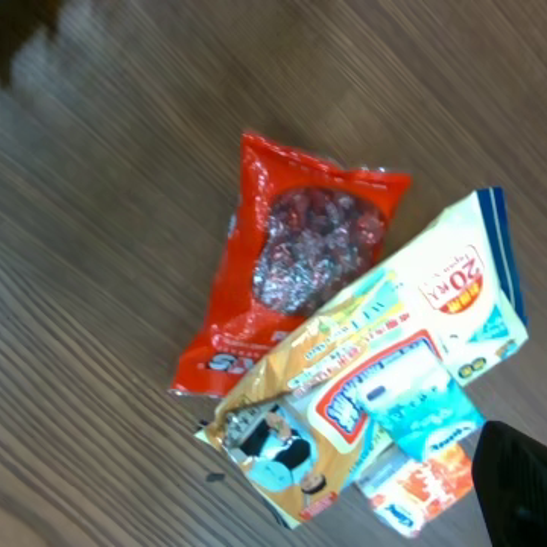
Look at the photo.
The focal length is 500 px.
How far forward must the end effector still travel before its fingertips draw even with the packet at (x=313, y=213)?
Approx. 19.1 cm.
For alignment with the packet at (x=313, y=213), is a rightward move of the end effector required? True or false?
True.
